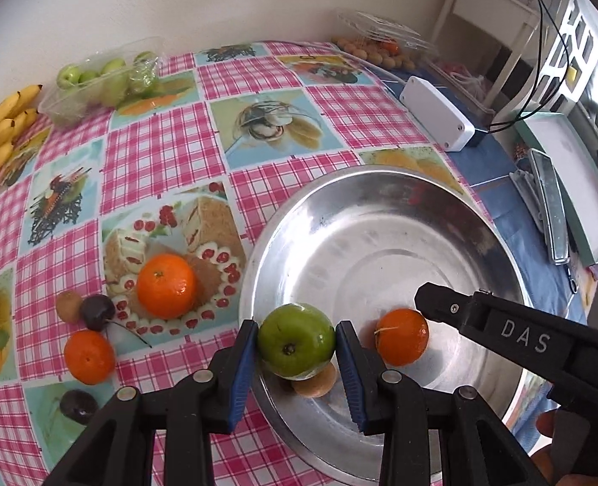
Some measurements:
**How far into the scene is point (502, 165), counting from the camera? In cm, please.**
Approximately 30.0 cm.

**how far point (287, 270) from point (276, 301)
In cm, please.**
2.3 cm or so.

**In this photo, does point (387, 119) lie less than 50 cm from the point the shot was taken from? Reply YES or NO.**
YES

